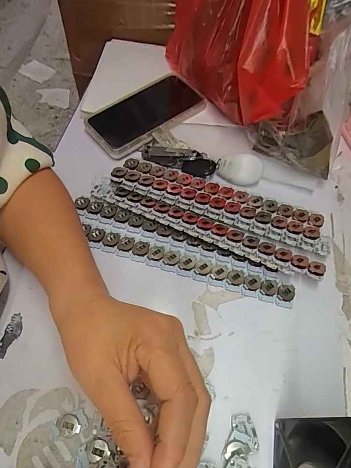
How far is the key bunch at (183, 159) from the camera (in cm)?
38.7
